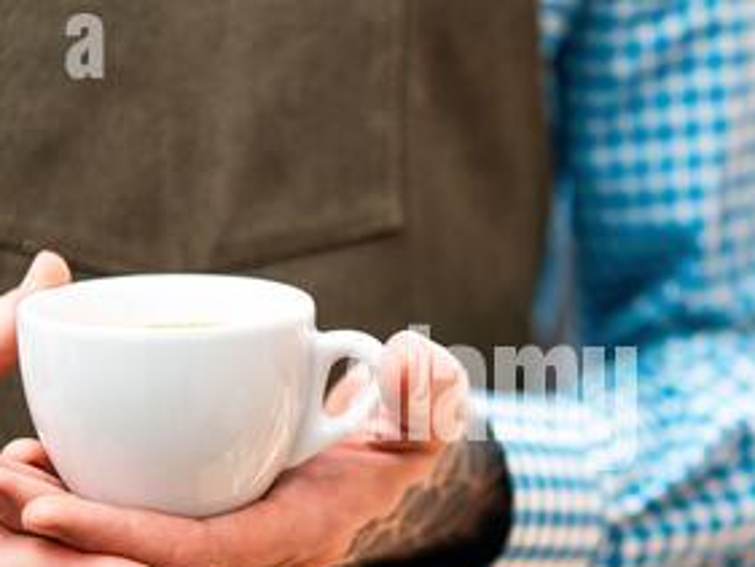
- Do you know how wide the white coffee cup seen at column 184, row 388 is in centimeters? Roughly is fine.
= 8
- What length does the white coffee cup seen at column 184, row 388 have in centimeters? Roughly is fine.
= 12
